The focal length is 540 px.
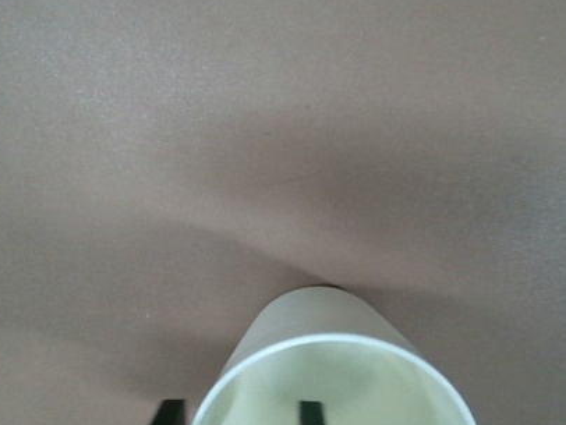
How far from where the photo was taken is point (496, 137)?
0.202m

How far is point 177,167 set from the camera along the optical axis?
205 millimetres

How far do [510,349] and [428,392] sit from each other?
0.071 metres

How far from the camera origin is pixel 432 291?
210 mm

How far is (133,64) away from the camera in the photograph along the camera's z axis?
20.0 centimetres

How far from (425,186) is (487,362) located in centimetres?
7.6

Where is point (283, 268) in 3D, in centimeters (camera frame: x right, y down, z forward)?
(0.0, 2.2, 21.0)

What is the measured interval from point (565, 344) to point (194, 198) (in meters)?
0.157

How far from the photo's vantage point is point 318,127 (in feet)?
0.664

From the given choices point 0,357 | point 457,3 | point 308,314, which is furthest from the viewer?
point 0,357

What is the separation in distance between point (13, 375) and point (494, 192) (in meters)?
0.206

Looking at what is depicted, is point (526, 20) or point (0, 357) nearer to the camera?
point (526, 20)

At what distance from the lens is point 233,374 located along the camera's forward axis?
13.0 centimetres

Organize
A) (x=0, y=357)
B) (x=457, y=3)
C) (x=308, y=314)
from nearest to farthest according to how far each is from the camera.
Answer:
(x=308, y=314) < (x=457, y=3) < (x=0, y=357)

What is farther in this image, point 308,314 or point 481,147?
point 481,147

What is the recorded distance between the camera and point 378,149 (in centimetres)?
20.3

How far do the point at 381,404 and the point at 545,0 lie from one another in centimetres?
15.6

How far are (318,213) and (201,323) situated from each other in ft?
0.210

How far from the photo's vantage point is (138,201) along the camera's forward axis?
207 mm

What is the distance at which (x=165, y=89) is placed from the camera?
0.201 m

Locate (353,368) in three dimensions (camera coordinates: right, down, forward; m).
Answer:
(0.028, 0.062, 0.213)

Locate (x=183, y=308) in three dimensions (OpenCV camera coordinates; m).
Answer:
(-0.040, 0.038, 0.212)
